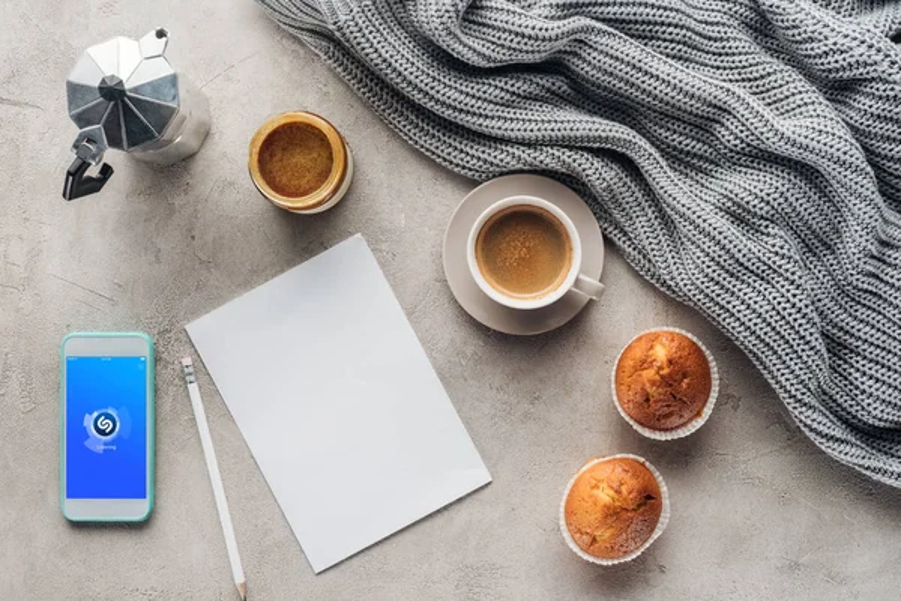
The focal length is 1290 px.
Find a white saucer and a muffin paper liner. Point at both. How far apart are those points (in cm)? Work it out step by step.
White saucer: pixel (470, 286), depth ≈ 96.2 cm
Muffin paper liner: pixel (646, 543), depth ≈ 93.6 cm
Gap across the image ≈ 22.5 cm
Depth gap = 96.2 - 93.6 = 2.6 cm
Total distance = √(gap across the image² + depth gap²) = √(22.5² + 2.6²) = 22.6 cm
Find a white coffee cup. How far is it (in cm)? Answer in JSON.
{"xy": [565, 283], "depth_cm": 92.3}
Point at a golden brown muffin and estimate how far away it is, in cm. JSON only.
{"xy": [613, 508], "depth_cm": 91.6}
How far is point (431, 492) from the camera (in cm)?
97.5
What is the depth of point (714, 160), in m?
0.941
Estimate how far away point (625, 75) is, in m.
0.928
